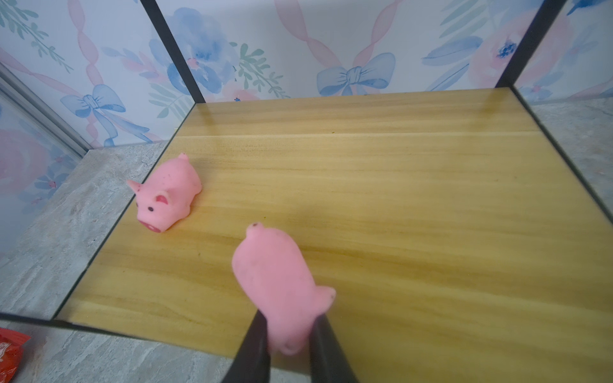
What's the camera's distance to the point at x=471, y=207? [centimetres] approx. 12.2 cm
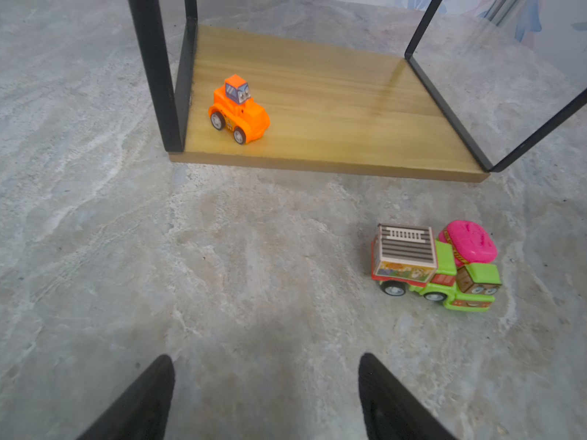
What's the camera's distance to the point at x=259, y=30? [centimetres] approx. 33.2 cm
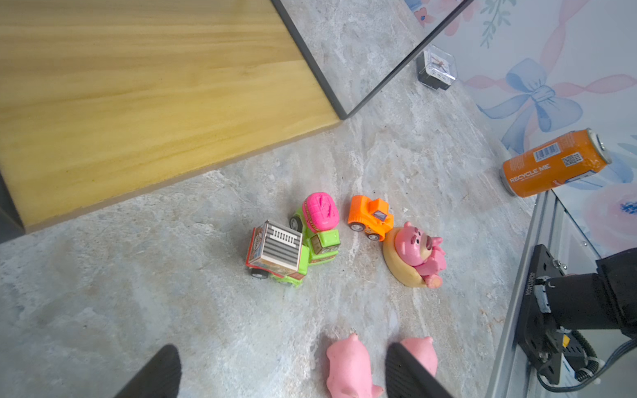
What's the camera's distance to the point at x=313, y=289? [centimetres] approx. 22.8 cm
